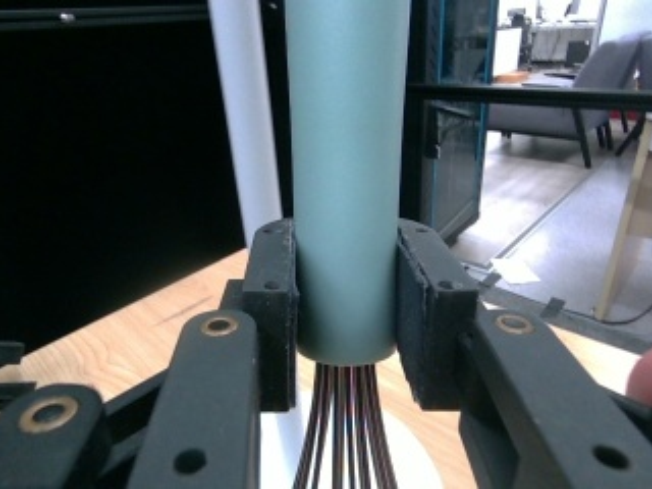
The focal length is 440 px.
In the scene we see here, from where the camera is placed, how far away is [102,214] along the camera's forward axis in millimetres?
1178

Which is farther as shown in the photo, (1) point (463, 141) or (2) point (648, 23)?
(2) point (648, 23)

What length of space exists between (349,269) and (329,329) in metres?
0.014

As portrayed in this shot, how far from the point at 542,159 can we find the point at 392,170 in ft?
10.979

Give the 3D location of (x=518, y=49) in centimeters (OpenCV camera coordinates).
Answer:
(190.8, -193.0, 440.7)

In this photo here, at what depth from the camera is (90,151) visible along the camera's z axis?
1.103m

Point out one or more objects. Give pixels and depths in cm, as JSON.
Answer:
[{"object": "handle", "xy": [349, 172], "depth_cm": 8.4}]

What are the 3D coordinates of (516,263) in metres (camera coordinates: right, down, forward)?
(0.798, 0.082, 1.870)

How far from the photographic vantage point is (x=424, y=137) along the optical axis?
1510 mm

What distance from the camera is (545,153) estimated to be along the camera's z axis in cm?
316.2

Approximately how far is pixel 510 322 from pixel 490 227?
2.265m

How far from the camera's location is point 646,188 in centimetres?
128.1

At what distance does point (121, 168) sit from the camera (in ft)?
3.842

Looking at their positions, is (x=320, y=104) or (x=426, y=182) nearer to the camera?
(x=320, y=104)

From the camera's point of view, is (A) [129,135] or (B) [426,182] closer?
(A) [129,135]

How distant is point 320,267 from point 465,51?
175.9 cm

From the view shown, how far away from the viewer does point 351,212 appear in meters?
0.086

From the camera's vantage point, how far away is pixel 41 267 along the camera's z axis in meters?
1.113
